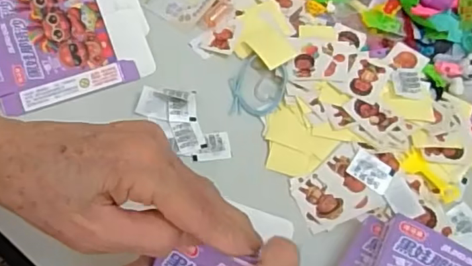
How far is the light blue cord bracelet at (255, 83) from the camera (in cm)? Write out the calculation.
Endpoints: (254, 55), (254, 117)
True span ≈ 5.3 cm
Span in the image = 117 - 55 = 62 px
Focal length ≈ 510 px
Distance = focal length · true span / span in the image = 510 · 5.3 / 62 = 43.6 cm
